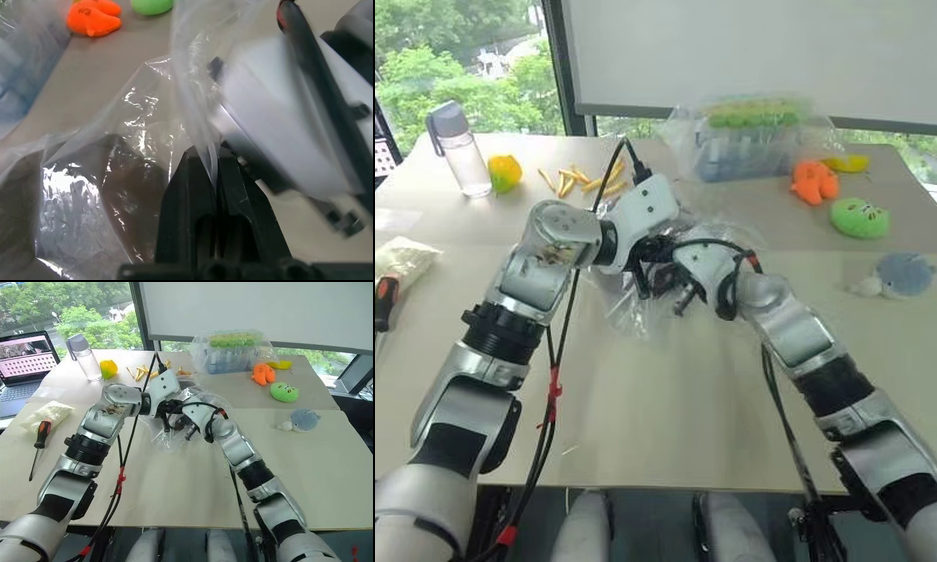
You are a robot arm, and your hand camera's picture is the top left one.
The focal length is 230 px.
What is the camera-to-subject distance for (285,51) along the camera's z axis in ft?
0.241

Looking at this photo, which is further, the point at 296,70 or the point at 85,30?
the point at 85,30

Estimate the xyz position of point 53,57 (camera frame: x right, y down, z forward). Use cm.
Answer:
(-21.3, -13.4, 36.4)

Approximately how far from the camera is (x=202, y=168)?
0.070 metres

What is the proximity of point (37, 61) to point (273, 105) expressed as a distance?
1.220 ft

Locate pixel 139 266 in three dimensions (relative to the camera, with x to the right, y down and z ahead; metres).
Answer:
(-0.011, 0.030, 0.054)

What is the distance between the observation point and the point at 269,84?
69 millimetres

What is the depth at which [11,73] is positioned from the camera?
28.8cm

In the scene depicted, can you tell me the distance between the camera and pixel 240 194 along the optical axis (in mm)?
63

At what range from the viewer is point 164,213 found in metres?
0.061

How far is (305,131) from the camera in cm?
6.6

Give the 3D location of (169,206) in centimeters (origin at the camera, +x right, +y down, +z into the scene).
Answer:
(-0.5, 1.8, 6.2)

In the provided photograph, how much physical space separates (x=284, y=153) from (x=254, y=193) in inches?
0.63

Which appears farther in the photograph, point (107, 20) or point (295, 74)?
point (107, 20)

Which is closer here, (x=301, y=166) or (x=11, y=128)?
(x=301, y=166)

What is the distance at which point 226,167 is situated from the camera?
7.0 cm

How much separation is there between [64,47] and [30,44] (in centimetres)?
7.7

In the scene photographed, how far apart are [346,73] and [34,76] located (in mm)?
372

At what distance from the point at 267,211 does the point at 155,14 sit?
39.9cm

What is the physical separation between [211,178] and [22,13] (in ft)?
1.248

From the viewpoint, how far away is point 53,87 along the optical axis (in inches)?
13.28
